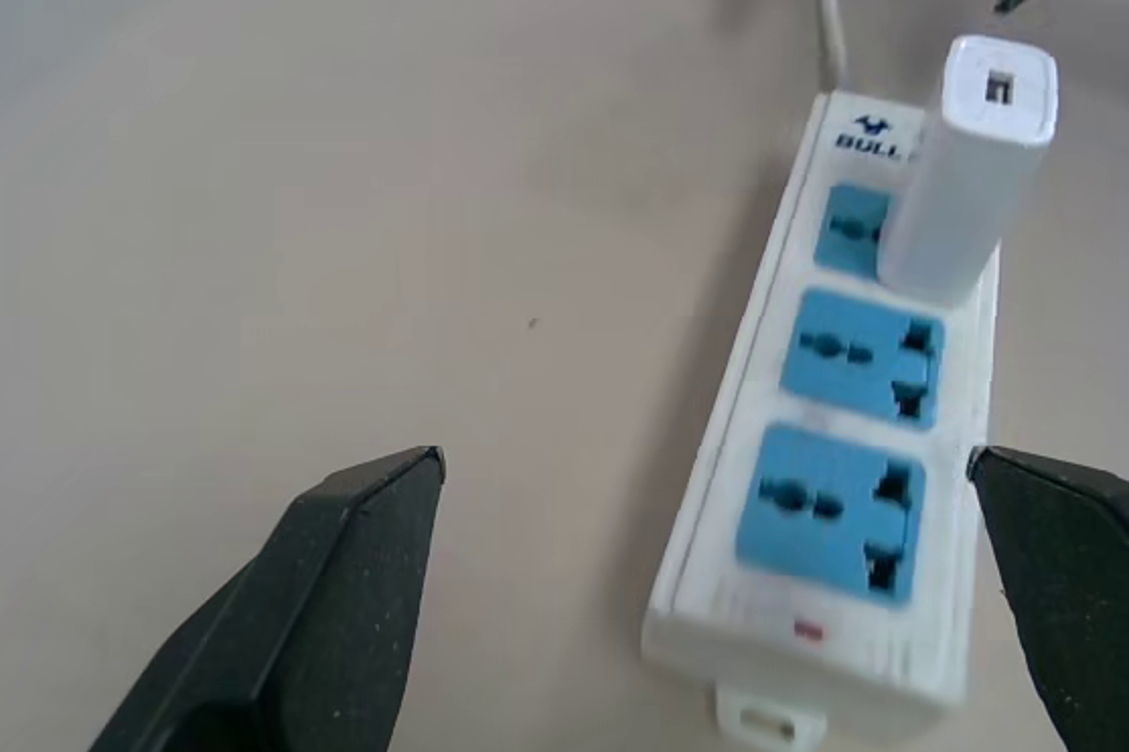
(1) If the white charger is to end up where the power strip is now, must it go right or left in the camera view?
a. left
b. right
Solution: a
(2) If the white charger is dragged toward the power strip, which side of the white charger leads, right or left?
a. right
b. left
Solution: b
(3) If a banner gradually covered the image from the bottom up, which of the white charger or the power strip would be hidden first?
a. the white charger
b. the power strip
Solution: b
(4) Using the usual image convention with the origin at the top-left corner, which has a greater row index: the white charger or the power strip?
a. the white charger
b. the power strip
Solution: b
